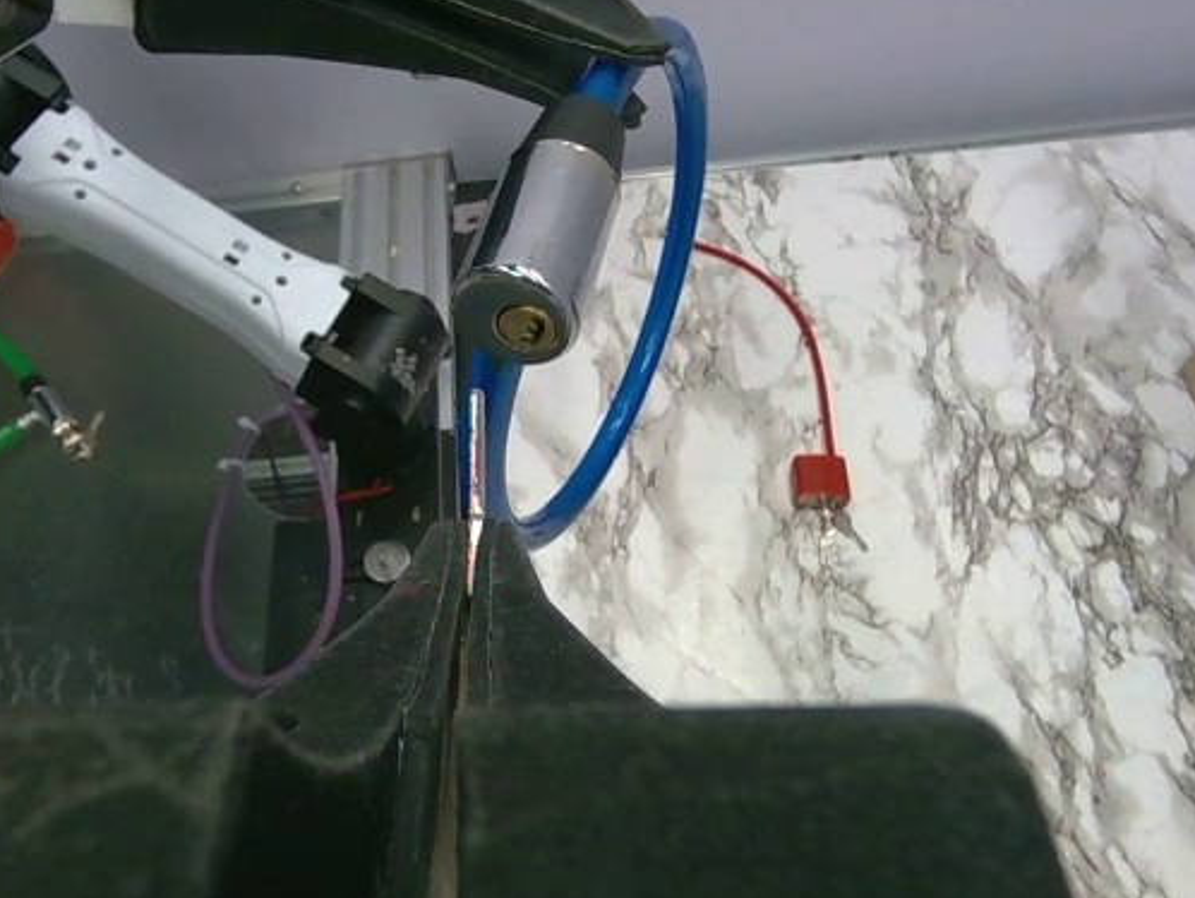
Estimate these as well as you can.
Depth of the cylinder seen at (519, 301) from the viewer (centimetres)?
16.6
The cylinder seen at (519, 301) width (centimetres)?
2.2
